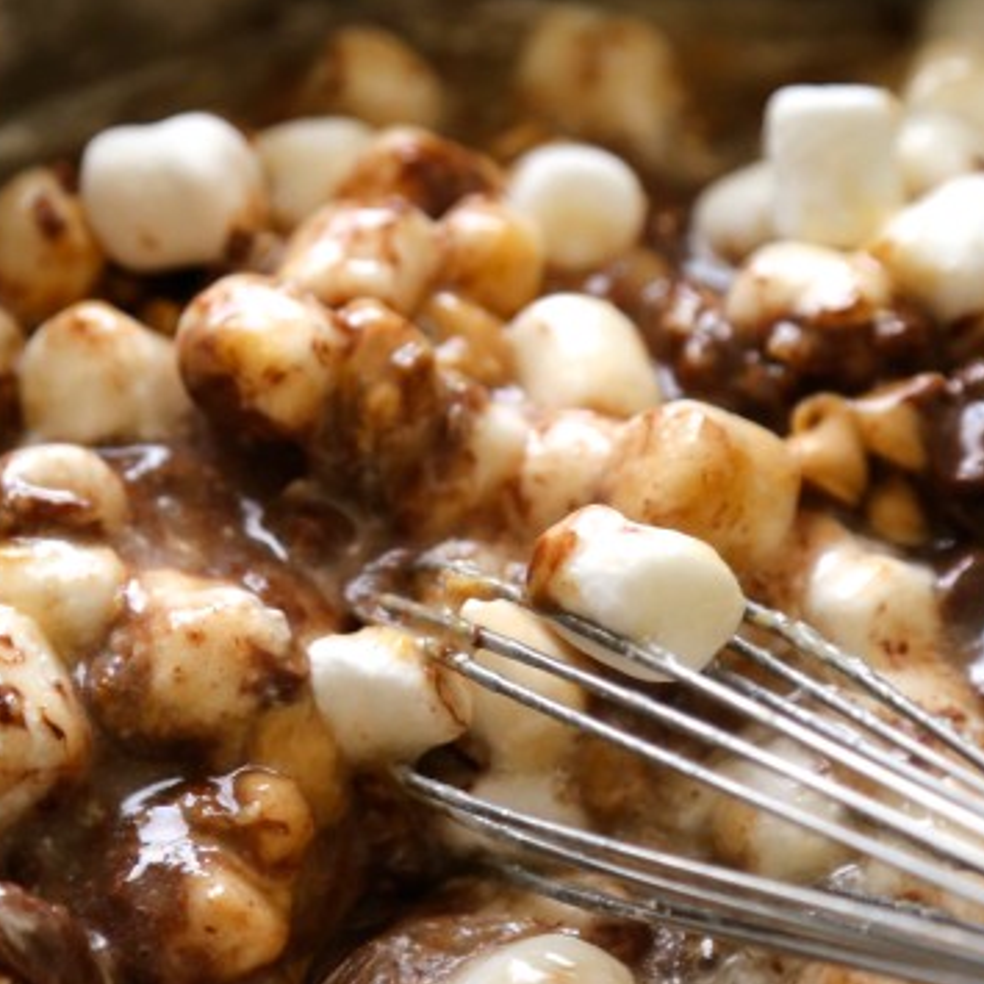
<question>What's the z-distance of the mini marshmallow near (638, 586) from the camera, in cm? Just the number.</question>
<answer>28.7</answer>
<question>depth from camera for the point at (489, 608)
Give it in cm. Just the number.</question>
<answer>29.6</answer>
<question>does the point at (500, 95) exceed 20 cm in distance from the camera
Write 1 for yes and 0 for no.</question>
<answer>1</answer>
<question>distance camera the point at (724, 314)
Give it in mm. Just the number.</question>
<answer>324</answer>
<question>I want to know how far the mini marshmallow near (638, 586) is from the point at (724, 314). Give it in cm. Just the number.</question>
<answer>4.4</answer>
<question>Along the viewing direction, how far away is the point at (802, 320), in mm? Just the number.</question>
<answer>316</answer>
